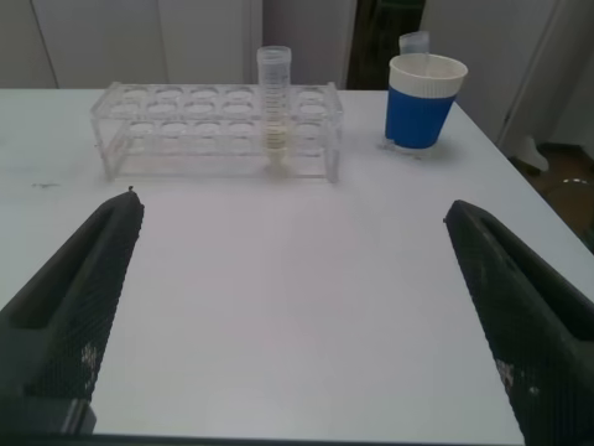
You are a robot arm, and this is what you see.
<question>Tell me the distance between the camera and the blue-and-white paper cup.</question>
<answer>0.398 meters</answer>
<question>Hey, how wide's the blue-and-white paper cup?</question>
<answer>0.064 meters</answer>
<question>Guess the length of the blue-and-white paper cup.</question>
<answer>0.102 meters</answer>
